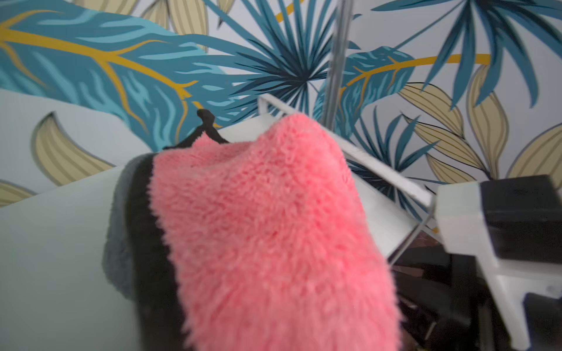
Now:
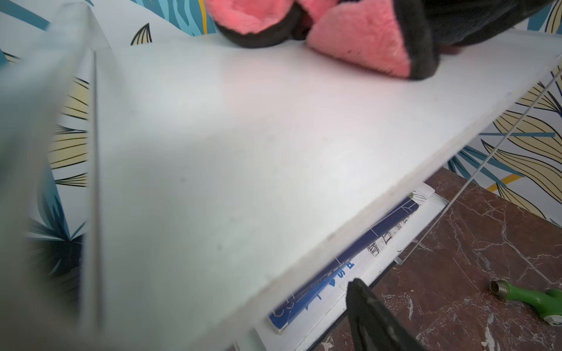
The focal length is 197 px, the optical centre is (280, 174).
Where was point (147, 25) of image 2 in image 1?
[52, 114]
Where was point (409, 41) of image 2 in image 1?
moved
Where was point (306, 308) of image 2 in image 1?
out of view
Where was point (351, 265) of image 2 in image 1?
out of view
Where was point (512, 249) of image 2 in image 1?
hidden
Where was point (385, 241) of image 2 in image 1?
out of view
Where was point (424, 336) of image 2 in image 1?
out of view
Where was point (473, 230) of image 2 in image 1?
hidden
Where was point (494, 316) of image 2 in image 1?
out of view
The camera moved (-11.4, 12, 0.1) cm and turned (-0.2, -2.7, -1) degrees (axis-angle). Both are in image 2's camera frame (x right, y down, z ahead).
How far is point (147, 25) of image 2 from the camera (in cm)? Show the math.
In image 1: (52, 114)
Lens distortion: small, but non-square pixels can throw off triangulation
Estimated depth ~ 29.5 cm
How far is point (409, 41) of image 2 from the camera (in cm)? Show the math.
In image 1: it moved, so can't triangulate
Estimated depth ~ 8.3 cm
